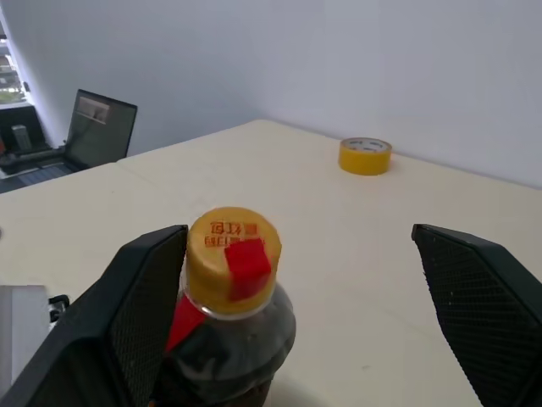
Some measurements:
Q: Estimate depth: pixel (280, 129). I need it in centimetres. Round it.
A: 78 centimetres
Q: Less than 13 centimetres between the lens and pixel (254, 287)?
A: yep
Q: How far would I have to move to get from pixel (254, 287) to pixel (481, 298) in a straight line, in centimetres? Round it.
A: 5 centimetres
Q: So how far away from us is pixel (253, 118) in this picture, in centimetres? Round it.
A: 85 centimetres
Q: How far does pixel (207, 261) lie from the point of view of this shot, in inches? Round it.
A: 4 inches
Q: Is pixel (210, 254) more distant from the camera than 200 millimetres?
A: nope
